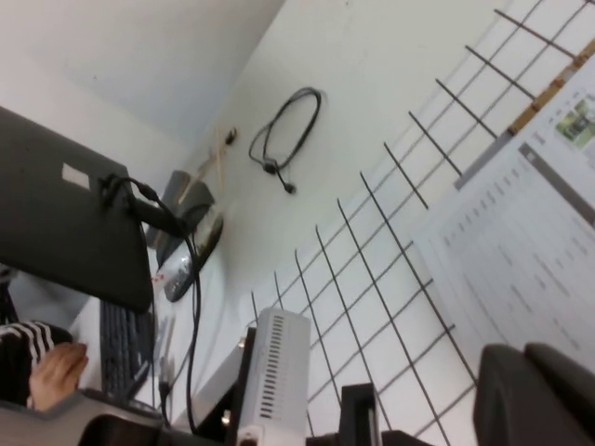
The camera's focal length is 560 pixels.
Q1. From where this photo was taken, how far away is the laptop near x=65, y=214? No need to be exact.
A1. 29 in

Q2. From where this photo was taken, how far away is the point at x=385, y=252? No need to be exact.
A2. 21 in

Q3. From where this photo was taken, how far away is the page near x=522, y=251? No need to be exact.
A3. 15 in

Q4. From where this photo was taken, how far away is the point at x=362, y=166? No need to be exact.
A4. 24 in

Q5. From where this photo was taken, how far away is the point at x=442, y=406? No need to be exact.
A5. 16 in

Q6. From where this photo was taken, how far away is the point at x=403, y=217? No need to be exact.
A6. 21 in

